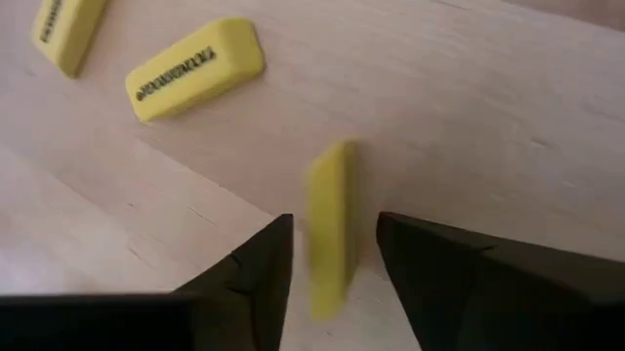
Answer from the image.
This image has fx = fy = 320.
Only counting the approach direction, the small yellow block at (x=213, y=59) is forward of the fingertip plane by 0.023 metres.
You point straight at the small yellow block at (x=213, y=59) after moving 0.045 metres to the left and 0.054 metres up.
